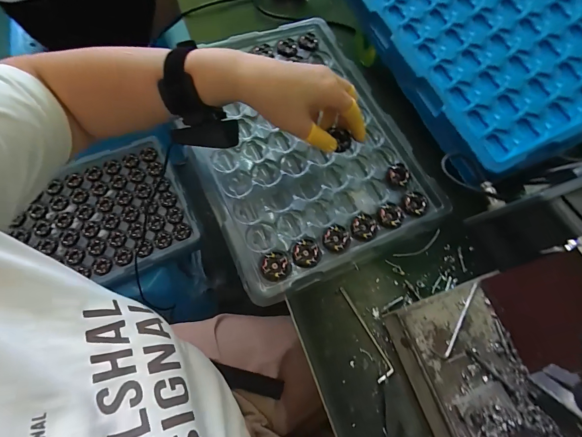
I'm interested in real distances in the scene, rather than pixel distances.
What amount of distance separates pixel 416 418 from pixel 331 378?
0.095 m

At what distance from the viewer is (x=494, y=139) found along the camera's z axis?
37.5 centimetres

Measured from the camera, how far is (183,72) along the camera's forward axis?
282 millimetres

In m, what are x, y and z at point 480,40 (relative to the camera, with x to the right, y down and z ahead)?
(0.242, -0.228, 0.401)

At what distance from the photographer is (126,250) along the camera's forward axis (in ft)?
1.976

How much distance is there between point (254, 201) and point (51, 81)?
230 mm

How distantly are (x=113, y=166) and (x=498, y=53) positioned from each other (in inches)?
27.61

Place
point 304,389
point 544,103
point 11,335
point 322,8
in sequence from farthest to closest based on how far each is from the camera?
1. point 322,8
2. point 304,389
3. point 544,103
4. point 11,335

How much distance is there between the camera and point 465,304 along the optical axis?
12.56 inches

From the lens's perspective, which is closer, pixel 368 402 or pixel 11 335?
pixel 11 335

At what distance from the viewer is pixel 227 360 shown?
45.7 centimetres

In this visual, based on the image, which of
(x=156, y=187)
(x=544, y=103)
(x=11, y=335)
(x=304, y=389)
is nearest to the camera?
(x=11, y=335)

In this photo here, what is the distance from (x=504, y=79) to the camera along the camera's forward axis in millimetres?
382

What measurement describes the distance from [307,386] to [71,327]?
1.169 ft

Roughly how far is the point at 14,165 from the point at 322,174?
0.307 metres

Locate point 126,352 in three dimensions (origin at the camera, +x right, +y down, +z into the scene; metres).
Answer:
(-0.124, 0.101, 0.237)

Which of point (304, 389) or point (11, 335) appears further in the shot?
point (304, 389)

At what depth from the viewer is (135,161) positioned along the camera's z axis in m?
0.677

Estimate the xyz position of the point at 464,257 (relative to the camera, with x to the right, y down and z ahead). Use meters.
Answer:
(0.218, 0.049, 0.393)

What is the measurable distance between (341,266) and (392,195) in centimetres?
11.7

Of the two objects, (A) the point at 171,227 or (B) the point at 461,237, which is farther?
(A) the point at 171,227

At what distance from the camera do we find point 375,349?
0.341 m

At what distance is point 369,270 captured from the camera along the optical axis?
374 mm
